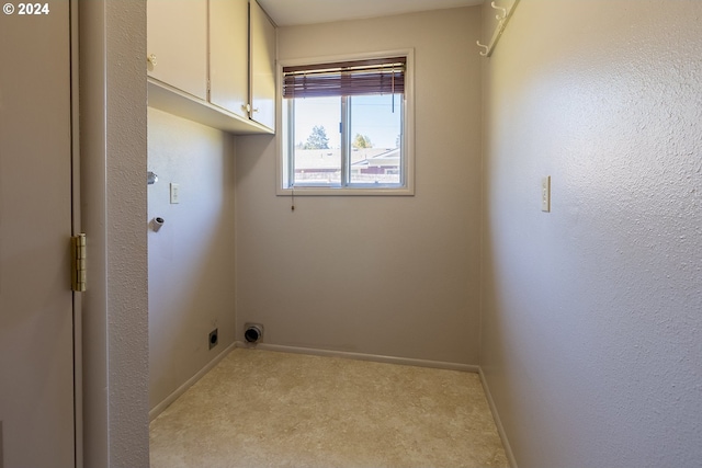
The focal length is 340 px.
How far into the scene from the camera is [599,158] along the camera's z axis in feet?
2.61

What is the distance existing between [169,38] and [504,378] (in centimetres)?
226

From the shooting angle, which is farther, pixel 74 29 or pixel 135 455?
pixel 135 455

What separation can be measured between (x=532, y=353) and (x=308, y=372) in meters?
1.56

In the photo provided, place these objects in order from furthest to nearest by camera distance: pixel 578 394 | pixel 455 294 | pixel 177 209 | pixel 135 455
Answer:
pixel 455 294
pixel 177 209
pixel 578 394
pixel 135 455

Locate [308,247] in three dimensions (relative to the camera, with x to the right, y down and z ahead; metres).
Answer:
(-0.32, 0.10, 2.58)

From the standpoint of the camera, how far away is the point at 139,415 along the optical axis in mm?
674

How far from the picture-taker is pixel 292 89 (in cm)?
257

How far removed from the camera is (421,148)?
237 centimetres

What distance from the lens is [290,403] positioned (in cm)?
197

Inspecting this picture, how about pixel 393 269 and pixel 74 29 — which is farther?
pixel 393 269

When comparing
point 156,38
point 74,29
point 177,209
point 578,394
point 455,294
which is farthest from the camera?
point 455,294

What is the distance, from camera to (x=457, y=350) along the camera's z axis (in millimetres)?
2404

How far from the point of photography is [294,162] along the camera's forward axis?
2.67 meters

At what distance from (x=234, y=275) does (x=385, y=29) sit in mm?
2169

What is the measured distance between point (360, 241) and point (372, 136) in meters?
0.81

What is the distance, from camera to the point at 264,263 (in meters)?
2.65

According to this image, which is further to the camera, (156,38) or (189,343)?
(189,343)

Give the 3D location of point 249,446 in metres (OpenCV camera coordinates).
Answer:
(-0.49, 1.03, 1.62)

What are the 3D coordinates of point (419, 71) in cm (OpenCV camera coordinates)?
(48, -114, 235)

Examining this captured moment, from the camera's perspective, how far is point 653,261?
0.61 meters

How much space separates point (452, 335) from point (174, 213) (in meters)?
2.02

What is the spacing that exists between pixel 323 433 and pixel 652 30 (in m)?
1.92
